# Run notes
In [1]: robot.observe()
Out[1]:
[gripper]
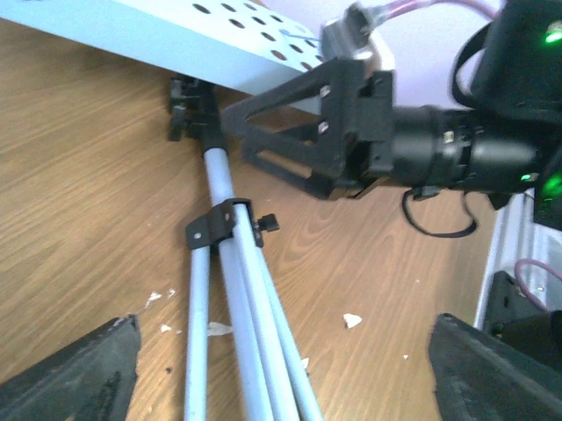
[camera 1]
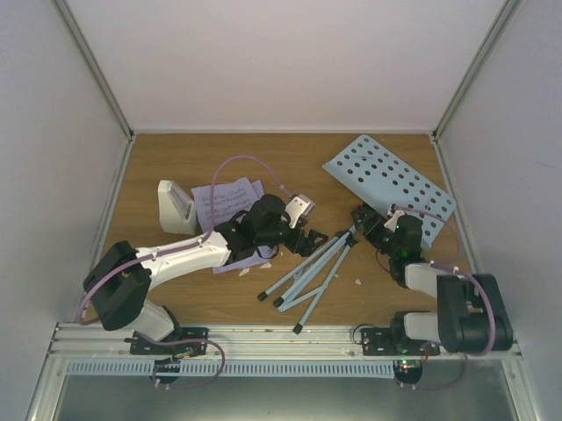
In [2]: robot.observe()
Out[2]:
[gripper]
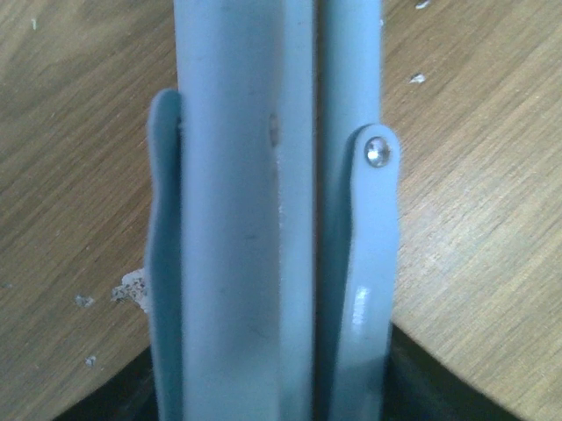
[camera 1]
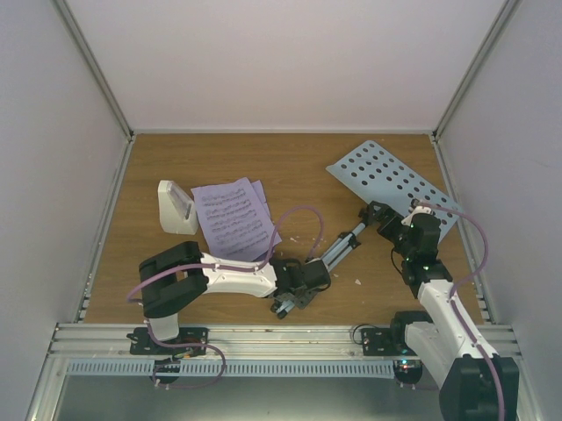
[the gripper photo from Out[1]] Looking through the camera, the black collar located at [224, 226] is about 24.8 cm away.
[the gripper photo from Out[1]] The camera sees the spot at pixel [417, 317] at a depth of 33.5 cm.
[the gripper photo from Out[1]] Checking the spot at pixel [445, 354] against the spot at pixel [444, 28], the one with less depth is the spot at pixel [445, 354].
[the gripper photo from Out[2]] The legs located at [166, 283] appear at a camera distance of 6.3 cm.
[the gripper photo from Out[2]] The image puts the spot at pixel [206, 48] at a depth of 5.2 cm.
